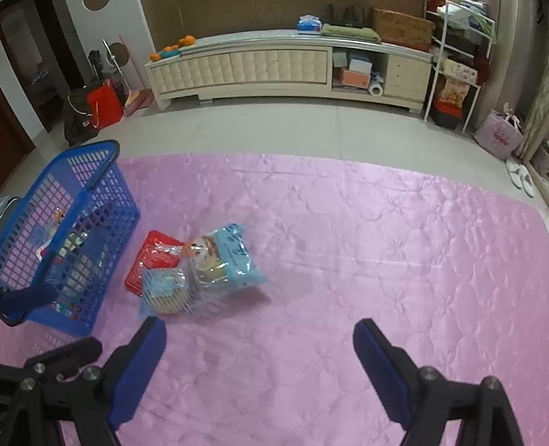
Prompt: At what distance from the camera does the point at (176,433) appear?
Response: 184 mm

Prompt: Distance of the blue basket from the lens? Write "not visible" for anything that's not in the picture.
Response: 235 mm

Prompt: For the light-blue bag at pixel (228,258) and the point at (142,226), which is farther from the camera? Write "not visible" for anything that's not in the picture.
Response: the point at (142,226)

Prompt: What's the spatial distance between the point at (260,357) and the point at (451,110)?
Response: 1620 mm

